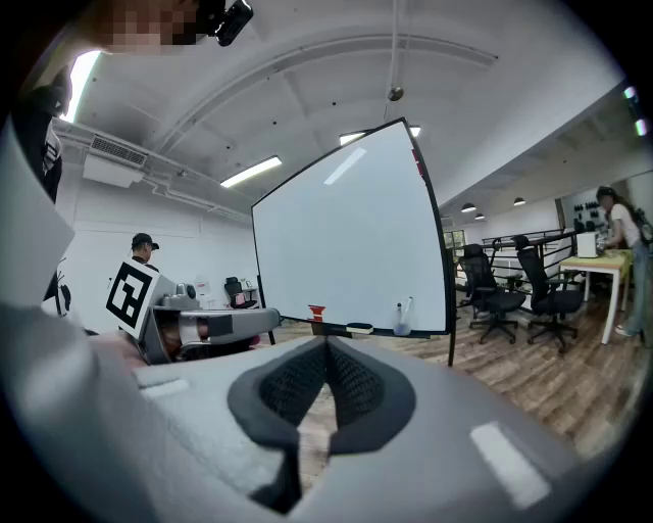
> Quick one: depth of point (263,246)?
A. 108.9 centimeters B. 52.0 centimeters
A
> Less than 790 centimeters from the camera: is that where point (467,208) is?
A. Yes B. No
A
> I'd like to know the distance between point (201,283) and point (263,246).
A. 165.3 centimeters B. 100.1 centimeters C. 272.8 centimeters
C
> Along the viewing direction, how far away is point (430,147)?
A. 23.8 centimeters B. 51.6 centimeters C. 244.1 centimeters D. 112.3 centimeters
C
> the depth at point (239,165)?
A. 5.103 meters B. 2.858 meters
B
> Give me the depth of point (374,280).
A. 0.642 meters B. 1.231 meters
A
